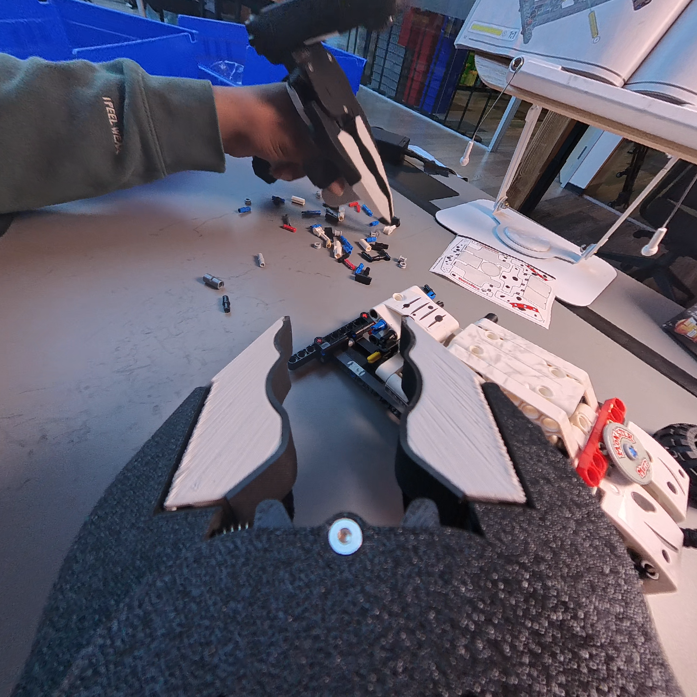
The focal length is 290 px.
Quick one: depth of the point at (209, 375) in meters?
The depth is 0.197 metres.
Is the point at (156, 61) located more distant from the camera compared to the point at (530, 325)? Reply YES or NO.
YES
In three-dimensional space, how far apart are the point at (464, 437) and the point at (150, 246) in meters?
Straight line: 0.311 metres.
